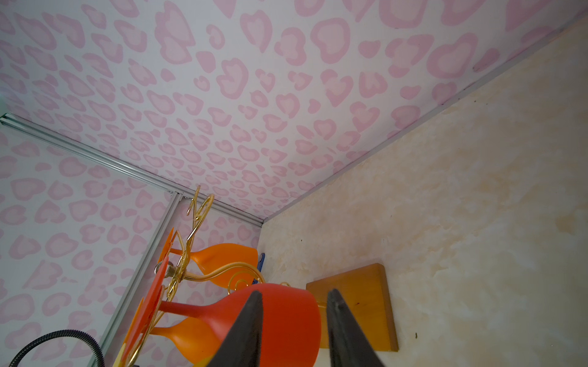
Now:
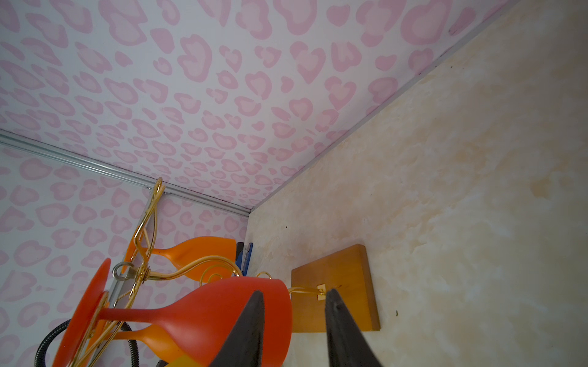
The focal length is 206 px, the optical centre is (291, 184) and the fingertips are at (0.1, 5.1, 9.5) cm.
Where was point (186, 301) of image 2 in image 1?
[226, 302]
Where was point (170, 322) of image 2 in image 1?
[214, 319]
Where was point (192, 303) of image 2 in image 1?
[231, 304]
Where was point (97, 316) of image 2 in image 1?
[159, 307]
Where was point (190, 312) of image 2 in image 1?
[230, 312]
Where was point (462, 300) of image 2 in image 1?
[485, 328]
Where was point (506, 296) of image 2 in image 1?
[530, 326]
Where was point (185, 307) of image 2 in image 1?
[225, 307]
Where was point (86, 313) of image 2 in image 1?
[153, 303]
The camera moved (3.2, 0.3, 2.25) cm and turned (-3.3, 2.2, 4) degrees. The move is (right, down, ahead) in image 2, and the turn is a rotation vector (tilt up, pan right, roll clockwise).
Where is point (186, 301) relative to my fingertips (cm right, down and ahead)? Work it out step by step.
Same point in image 1: (226, 302)
Lens distortion: small
With the camera's turn undone = (226, 302) rotated by (3.3, -2.2, -4) degrees = (227, 292)
Shift in x = 227 - 186 = 41 px
Pixels from centre = 227 - 291 = -64 px
Depth = (focal length · move right - pixels from centre · move ahead) / shift = (206 · 3.2 - (-64) · 2.25) / 41 = (659.2 - (-144)) / 41 = 803.2 / 41 = 19.6 cm
Right of the camera ≈ -10.0 cm
Down from the camera ≈ 10.4 cm
From the fingertips = (right, down, depth) - fingertips = (-10.0, 10.4, 19.6) - (0.1, 5.1, 9.5) = (-10.1, 5.3, 10.1) cm
Would the fingertips close on that exact spot? no
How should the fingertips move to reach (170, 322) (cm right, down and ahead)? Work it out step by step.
Same point in image 1: (214, 319)
Lens distortion: small
With the camera's turn undone = (214, 319) rotated by (3.3, -2.2, -4) degrees = (217, 309)
Shift in x = 217 - 170 = 47 px
Pixels from centre = 217 - 291 = -74 px
Depth = (focal length · move right - pixels from centre · move ahead) / shift = (206 · 3.2 - (-74) · 2.25) / 47 = (659.2 - (-166.5)) / 47 = 825.7 / 47 = 17.6 cm
Right of the camera ≈ -10.5 cm
Down from the camera ≈ 11.1 cm
From the fingertips = (right, down, depth) - fingertips = (-10.5, 11.1, 17.6) - (0.1, 5.1, 9.5) = (-10.6, 6.0, 8.1) cm
Would the fingertips close on that exact spot? no
